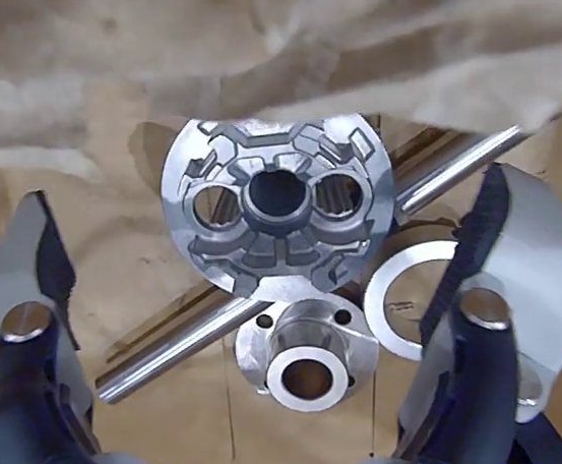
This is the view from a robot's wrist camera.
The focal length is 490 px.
[INFO] nearest pick (the spot at (210, 340), the spot at (550, 241)): the spot at (550, 241)
[INFO] the steel rod located at (178, 340) z distance from camera: 18.4 centimetres
[INFO] the flanged hub located at (307, 361) distance from viewpoint: 18.4 centimetres
[INFO] depth to the spot at (294, 419): 21.4 centimetres
[INFO] the spot at (503, 418) depth value: 7.3 centimetres
[INFO] the spot at (540, 317) depth: 8.6 centimetres
[INFO] est. distance the flanged hub located at (307, 361) to the spot at (550, 241): 11.1 centimetres
[INFO] viewer distance to the spot at (161, 361): 18.8 centimetres
